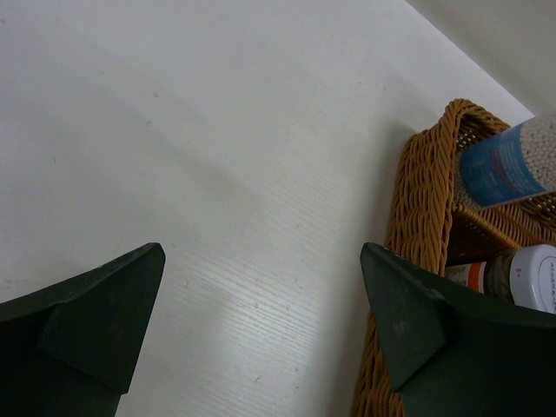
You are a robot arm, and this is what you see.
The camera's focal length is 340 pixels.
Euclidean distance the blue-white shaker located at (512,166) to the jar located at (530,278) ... 0.100 m
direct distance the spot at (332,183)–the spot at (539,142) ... 0.151 m
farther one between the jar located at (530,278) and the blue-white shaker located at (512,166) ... The blue-white shaker
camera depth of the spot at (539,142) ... 0.240 m
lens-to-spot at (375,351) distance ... 0.237 m
